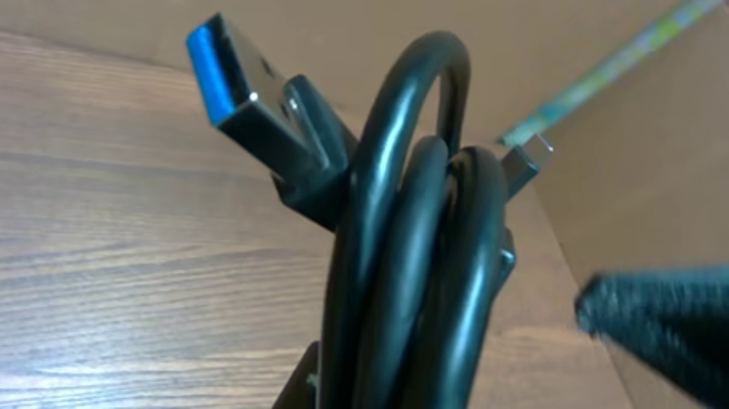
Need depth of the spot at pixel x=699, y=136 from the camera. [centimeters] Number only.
82.2
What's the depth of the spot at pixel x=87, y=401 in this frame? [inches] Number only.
17.1
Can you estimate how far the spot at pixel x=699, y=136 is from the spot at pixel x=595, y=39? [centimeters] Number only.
22.2
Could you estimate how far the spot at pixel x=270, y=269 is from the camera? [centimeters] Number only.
60.5
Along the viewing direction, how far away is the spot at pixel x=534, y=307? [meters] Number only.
0.852
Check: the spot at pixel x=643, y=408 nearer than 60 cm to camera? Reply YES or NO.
NO
